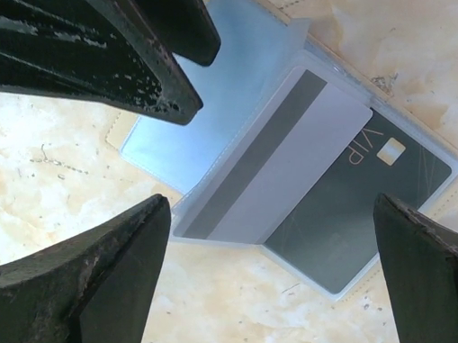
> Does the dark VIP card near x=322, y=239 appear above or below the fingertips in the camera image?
below
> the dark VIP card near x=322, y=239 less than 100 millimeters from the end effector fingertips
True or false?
true
